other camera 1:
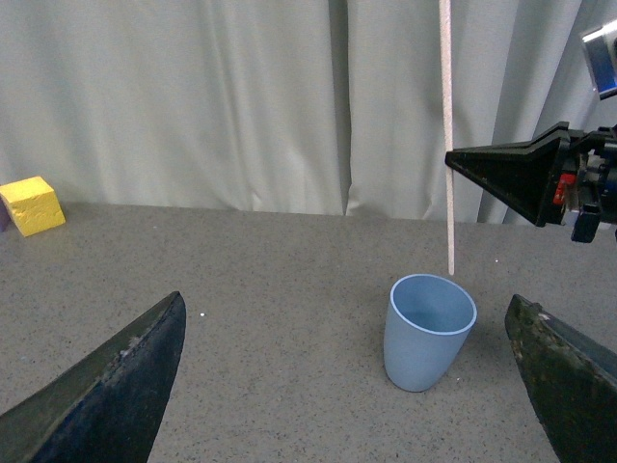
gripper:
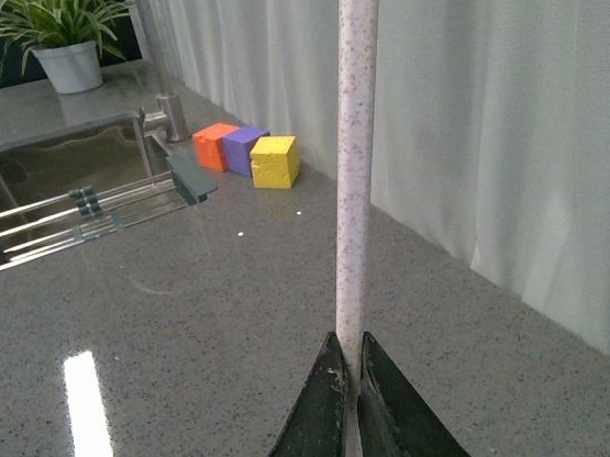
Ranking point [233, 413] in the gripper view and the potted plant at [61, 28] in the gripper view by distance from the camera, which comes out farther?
potted plant at [61, 28] in the gripper view
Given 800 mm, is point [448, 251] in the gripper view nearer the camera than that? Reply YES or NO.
YES
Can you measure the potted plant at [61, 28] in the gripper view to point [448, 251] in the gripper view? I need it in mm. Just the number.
1086
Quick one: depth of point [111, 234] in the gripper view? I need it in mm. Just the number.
614
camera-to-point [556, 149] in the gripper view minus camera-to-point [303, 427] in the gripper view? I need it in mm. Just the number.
291
